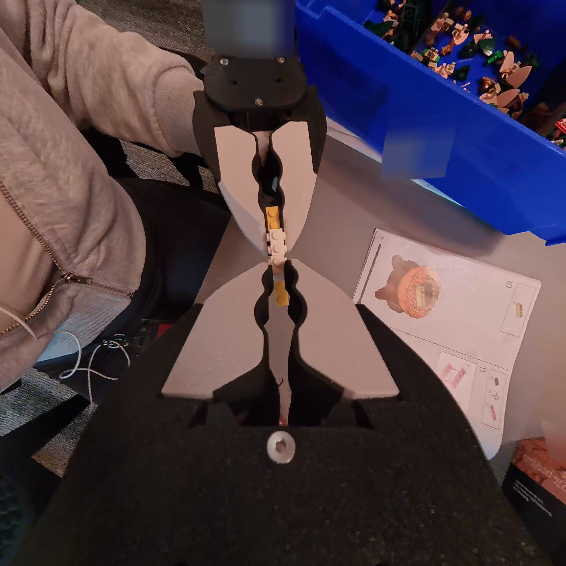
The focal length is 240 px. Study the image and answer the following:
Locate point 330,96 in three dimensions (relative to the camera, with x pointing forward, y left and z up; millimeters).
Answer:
(236, -48, 186)

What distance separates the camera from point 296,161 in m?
0.158

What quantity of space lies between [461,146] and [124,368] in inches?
18.79

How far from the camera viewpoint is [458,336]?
0.250 meters

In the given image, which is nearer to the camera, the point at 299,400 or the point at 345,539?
the point at 345,539

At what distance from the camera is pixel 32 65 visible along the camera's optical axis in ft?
0.800

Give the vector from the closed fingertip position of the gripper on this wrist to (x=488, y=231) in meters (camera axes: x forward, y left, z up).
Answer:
(0.111, -0.221, 0.045)

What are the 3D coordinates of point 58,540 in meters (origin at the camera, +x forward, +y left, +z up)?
(0.040, 0.038, -0.043)

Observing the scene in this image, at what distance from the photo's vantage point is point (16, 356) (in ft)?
0.775

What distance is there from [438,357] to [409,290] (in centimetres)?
7.6

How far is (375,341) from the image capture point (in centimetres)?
7.8

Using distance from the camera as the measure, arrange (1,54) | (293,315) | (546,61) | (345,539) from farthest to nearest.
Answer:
(546,61) → (1,54) → (293,315) → (345,539)

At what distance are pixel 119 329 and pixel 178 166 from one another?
0.302 m

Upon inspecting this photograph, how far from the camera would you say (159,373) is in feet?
0.224

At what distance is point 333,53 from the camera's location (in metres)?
0.191

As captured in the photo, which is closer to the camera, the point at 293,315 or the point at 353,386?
the point at 353,386

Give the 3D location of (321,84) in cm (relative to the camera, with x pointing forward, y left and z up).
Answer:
(23.0, -3.7, 19.2)

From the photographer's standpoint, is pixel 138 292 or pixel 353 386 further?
pixel 138 292

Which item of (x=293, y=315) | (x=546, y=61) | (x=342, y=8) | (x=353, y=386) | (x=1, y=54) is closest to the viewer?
(x=353, y=386)

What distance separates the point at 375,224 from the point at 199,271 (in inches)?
10.90

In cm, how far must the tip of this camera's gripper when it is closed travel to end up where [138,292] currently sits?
29.3

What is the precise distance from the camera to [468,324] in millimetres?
250

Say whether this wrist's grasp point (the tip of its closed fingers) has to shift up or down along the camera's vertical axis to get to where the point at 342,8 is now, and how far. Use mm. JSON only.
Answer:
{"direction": "up", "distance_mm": 262}

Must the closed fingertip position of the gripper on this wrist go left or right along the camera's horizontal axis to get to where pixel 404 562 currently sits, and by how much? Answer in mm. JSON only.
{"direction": "right", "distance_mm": 20}

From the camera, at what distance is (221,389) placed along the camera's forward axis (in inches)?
2.52

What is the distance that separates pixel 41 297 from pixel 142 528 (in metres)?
0.285

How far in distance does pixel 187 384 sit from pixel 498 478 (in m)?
0.345
